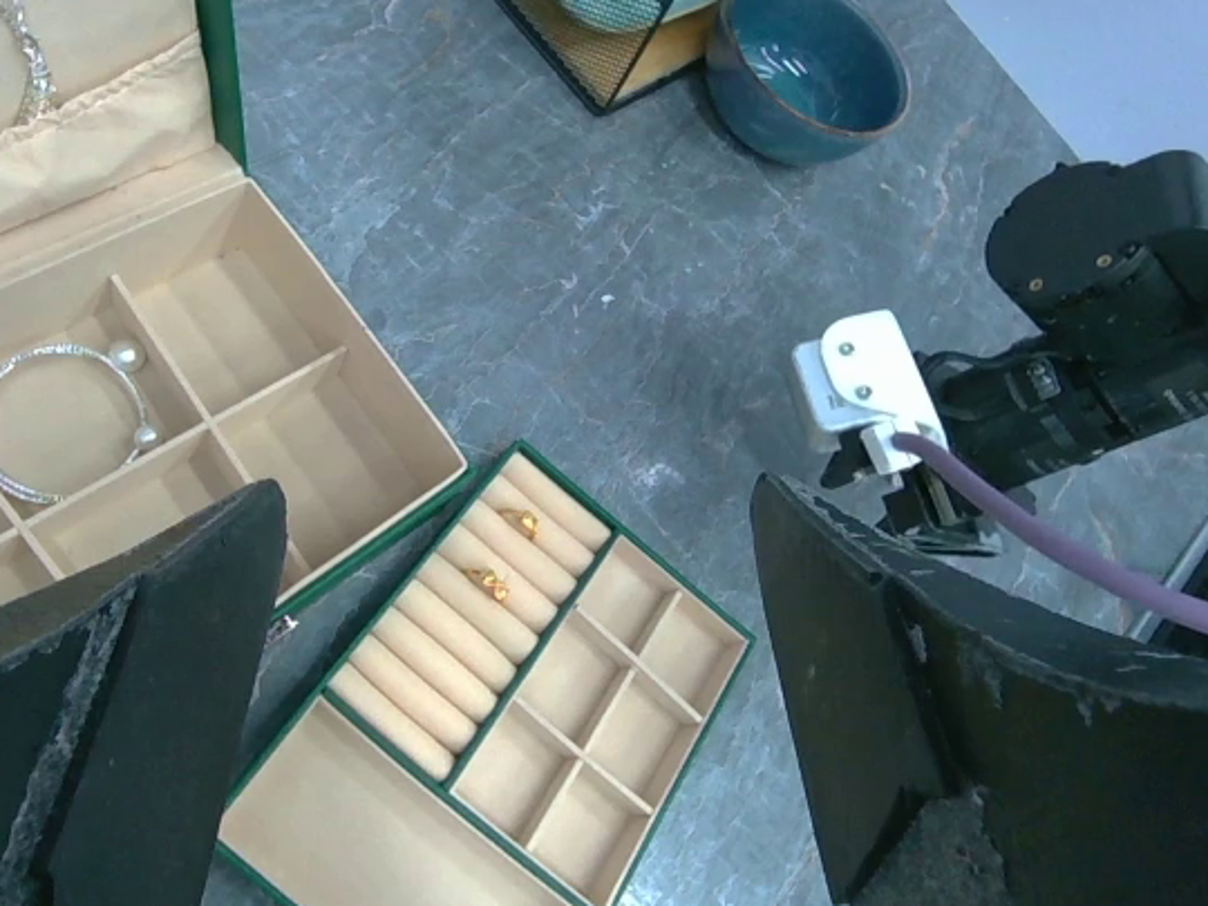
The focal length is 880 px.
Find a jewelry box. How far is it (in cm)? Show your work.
Position in the image: (479, 766)
Endpoints: (360, 638), (636, 860)
Size in the image = sqrt((636 - 360)^2 + (860 - 638)^2) = 354 px
Actual size ≈ 15.1 cm
Distance = focal length * actual size / size in the image = 880 * 15.1 / 354 = 37.5 cm
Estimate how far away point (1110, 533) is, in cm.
57.8
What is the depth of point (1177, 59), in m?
0.693
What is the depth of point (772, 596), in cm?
13.6
